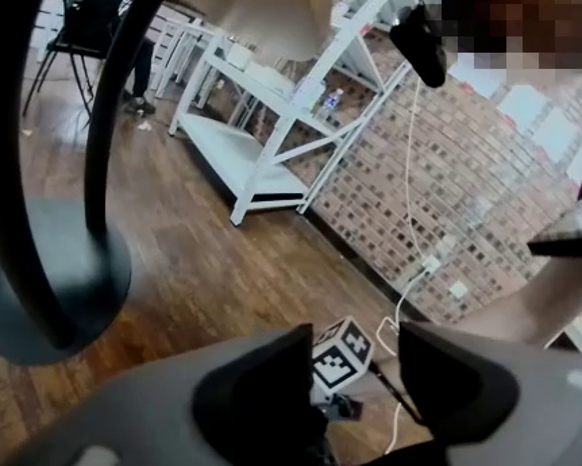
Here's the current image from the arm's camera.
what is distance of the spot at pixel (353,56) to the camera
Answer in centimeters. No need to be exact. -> 75 cm
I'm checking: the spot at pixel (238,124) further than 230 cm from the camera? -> nope
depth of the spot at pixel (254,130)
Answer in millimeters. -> 1648 mm
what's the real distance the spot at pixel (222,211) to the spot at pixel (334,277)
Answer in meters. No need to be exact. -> 0.69 m
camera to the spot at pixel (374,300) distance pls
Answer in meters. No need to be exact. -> 1.09 m
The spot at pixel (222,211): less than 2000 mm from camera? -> yep
